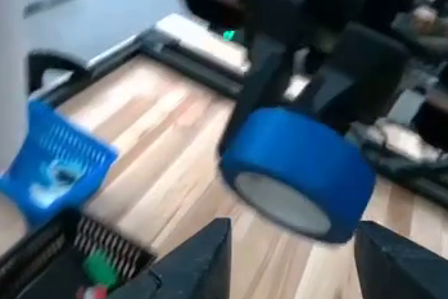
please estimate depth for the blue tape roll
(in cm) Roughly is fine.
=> 15 cm
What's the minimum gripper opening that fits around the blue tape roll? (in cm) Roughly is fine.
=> 6 cm
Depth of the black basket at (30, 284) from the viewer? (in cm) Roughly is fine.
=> 40 cm
